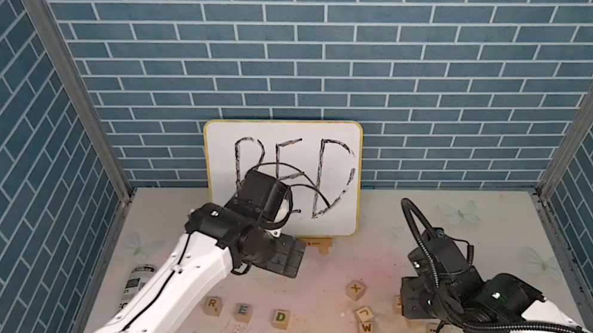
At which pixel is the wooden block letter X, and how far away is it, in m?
(354, 290), 0.999 m
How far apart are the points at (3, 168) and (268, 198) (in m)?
0.526
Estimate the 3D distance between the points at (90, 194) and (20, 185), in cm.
26.9
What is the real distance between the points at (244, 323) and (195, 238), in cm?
47.5
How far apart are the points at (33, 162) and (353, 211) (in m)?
0.675
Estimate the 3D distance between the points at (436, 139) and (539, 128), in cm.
25.9
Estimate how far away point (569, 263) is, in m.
1.147
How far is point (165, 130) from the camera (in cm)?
111.7
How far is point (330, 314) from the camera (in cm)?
98.7
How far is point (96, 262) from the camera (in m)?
1.133
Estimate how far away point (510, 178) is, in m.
1.256
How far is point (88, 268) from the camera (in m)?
1.094
